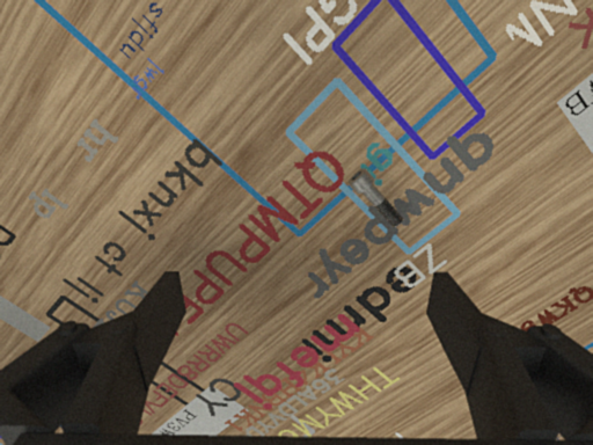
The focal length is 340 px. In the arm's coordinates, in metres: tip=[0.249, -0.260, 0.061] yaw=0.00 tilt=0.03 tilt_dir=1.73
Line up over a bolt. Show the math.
Bolt: at (374, 196)
Spot straight below the gripper: (305, 215)
Error right in the picture ≈ 0.037 m
Error up in the picture ≈ 0.015 m
Picture right, in the arm's axes = (cos(yaw), sin(yaw)) = (cos(0.00), sin(0.00)) = (1.000, 0.000)
Picture up, in the arm's axes = (-sin(yaw), cos(yaw)) = (0.000, 1.000)
Move = error right × picture right + error up × picture up = 0.037 × (1.000, 0.000) + 0.015 × (0.000, 1.000) = (0.037, 0.015) m
Target = tip + move = (0.249, -0.260) + (0.037, 0.015) = (0.286, -0.245) m
Length of the move = √(0.037² + 0.015²) = 0.040 m
Lined up before the move (within 0.02 m)? 0.040 ≥ 0.02, so no
